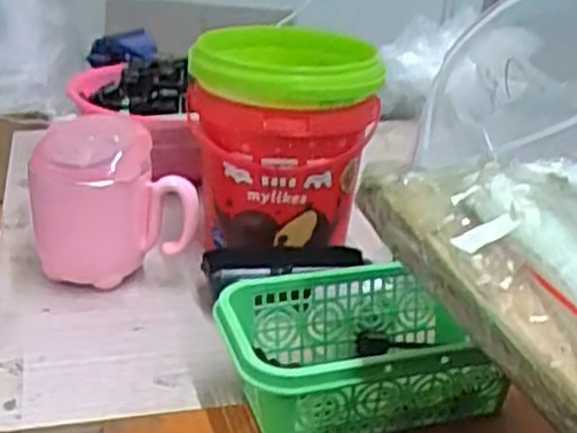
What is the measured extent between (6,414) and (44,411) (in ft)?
0.065

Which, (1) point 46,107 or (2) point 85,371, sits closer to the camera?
(2) point 85,371

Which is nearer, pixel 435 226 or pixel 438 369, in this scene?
pixel 435 226

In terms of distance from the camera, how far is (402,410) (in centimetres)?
40.9

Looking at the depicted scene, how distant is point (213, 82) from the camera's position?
526mm

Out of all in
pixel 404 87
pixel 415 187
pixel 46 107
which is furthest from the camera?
pixel 46 107

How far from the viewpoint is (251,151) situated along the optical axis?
529 millimetres

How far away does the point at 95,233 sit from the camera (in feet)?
1.737

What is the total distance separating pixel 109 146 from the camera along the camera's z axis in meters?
0.509

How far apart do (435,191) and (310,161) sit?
180 mm

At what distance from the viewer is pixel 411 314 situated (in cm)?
47.6

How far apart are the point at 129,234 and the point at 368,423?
21.2 centimetres

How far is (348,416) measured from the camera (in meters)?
0.402

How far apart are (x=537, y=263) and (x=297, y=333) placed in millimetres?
200

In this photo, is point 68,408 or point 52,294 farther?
point 52,294

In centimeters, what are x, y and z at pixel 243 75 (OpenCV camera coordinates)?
(-2.9, -9.0, 51.3)

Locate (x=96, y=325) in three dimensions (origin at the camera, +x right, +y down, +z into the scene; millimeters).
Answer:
(-120, 68, 503)

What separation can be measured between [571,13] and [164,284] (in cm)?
34.0

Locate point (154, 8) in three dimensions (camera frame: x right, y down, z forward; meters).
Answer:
(-0.255, -0.394, 1.519)

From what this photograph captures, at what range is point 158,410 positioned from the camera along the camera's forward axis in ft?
1.422

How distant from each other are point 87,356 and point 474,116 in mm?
311

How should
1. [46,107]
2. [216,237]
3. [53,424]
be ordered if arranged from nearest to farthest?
[53,424] < [216,237] < [46,107]

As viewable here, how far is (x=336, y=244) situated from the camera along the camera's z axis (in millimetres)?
572
